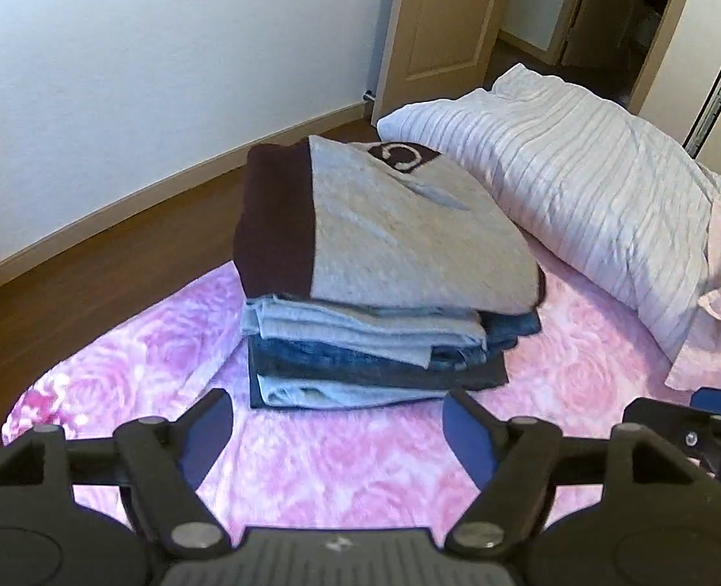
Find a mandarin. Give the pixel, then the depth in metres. Mandarin not found.
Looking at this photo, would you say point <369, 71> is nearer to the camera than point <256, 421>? No.
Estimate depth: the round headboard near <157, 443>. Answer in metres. Not in frame.
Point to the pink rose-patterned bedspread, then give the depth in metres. <352, 472>, 0.53 m
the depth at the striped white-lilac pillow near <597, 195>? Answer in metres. 0.77 m.
